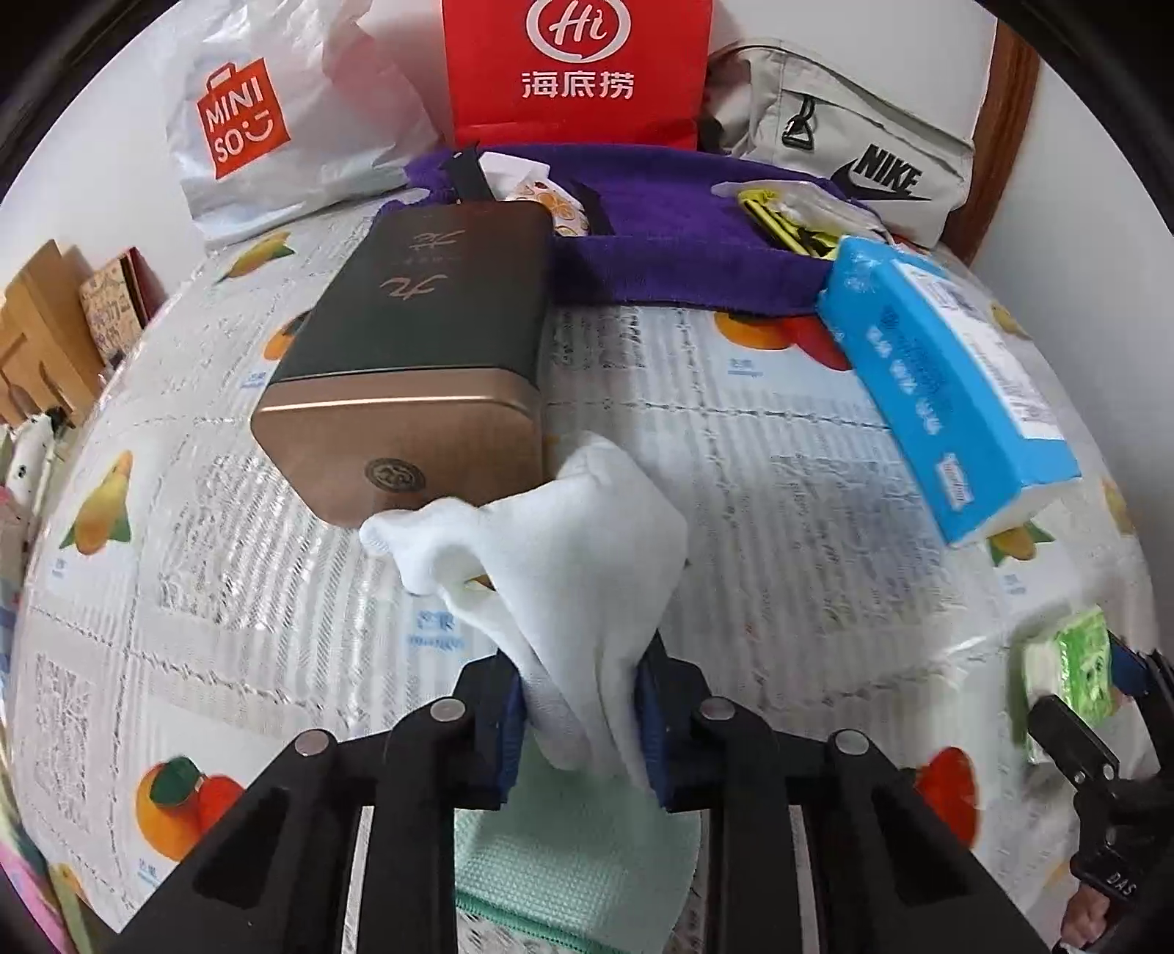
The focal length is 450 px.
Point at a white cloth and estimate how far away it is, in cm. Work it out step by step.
Position in the image: (580, 558)
Edge pixels: (506, 653), (674, 507)
Apparent size = sqrt((674 - 506)**2 + (653 - 507)**2) = 223 px
Physical size ~ 5.3 cm
Depth = focal length * physical size / apparent size = 450 * 5.3 / 223 = 10.7 cm
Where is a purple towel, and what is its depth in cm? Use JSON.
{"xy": [682, 246], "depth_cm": 18.4}
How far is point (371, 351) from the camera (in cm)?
10.1
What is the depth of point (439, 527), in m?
0.095
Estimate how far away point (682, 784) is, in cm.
6.5
